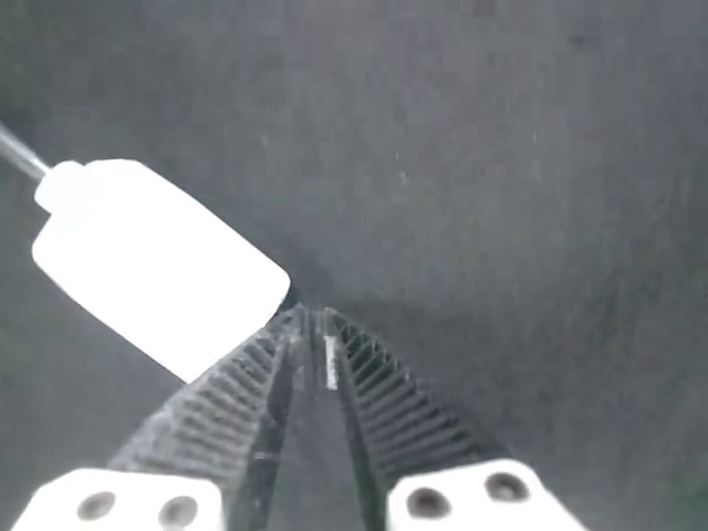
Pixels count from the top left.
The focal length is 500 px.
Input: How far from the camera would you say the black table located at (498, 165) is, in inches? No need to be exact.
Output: The camera is 5 inches from the black table located at (498, 165).
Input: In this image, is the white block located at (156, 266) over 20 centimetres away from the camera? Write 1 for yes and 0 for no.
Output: 0
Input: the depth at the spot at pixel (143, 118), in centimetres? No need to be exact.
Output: It's roughly 12 centimetres from the lens.
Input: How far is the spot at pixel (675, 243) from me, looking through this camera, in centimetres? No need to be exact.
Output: About 12 centimetres.
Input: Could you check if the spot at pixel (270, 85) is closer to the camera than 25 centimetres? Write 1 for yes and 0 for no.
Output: 1
